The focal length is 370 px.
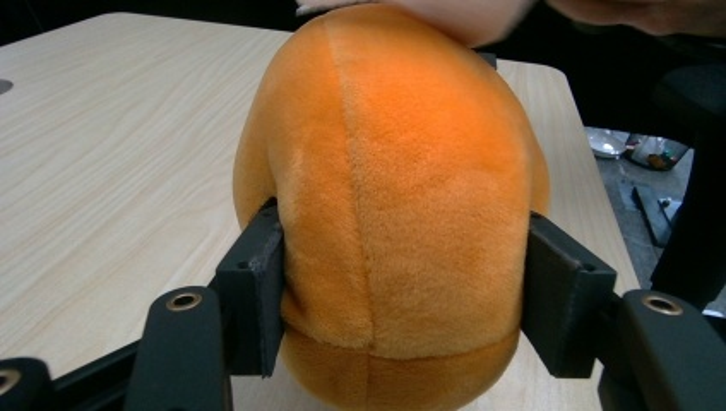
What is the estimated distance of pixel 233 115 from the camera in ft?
1.004

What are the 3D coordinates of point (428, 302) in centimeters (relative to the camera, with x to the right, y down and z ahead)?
(1.2, 1.8, 6.8)

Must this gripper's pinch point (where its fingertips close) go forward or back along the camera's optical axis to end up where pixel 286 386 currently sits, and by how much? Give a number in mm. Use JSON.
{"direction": "forward", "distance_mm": 34}

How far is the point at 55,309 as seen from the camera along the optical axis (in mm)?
169

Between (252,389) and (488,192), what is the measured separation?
126 millimetres

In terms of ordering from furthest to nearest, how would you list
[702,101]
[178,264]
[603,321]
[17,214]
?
[702,101] > [17,214] > [178,264] > [603,321]

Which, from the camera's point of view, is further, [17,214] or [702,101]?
[702,101]

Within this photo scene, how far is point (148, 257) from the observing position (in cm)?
19.2

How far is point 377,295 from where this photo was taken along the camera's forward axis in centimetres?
6.8

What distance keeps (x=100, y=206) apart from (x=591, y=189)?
314mm

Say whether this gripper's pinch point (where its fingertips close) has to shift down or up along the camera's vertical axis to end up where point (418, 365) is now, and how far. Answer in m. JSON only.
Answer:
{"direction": "down", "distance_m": 0.023}

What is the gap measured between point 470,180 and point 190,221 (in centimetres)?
18.6

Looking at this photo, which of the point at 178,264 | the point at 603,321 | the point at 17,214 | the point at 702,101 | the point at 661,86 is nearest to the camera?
the point at 603,321

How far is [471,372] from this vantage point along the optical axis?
7.3cm

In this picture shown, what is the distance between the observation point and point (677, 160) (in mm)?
1411

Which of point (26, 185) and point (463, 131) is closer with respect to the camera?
point (463, 131)

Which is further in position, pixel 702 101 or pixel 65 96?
pixel 65 96

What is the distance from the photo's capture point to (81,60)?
38.1 cm

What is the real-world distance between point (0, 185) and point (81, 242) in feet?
0.286

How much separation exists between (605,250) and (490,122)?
178 millimetres

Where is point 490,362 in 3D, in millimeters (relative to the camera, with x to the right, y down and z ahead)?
(26, 32, 75)

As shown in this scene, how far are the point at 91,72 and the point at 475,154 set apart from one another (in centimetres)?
42.5

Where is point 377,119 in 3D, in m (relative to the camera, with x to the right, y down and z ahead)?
(0.003, -0.016, 0.069)

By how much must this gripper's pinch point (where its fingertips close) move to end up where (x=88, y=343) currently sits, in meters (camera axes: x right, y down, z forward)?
(-0.127, 0.051, 0.043)

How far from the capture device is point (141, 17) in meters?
0.495

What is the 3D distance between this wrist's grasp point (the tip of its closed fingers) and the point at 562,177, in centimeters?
19.9

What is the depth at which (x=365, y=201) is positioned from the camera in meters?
0.068
